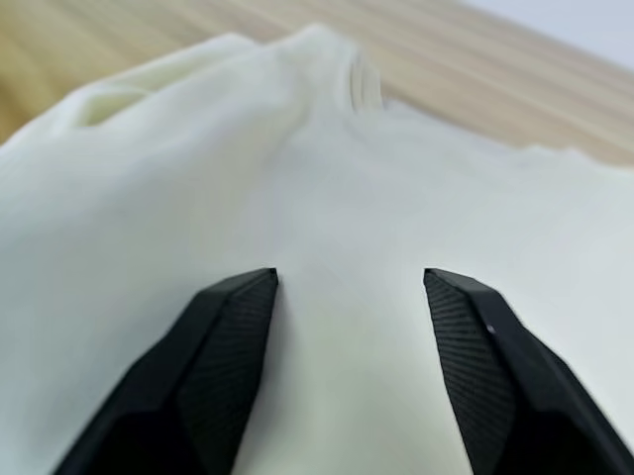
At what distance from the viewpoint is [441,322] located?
0.086 m

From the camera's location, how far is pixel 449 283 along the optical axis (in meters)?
0.080

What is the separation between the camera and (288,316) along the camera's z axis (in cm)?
9.9

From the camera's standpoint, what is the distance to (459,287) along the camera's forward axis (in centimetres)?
7.5

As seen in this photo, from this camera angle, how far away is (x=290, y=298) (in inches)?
4.06

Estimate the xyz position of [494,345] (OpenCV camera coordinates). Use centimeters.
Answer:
(3.4, 1.8, 5.9)

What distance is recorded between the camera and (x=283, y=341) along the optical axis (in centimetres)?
9.4

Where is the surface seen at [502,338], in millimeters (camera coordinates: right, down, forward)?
(36, 17, 60)

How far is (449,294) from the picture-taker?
0.262ft

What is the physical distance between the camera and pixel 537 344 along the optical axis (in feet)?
0.196

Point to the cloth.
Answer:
[337, 177]
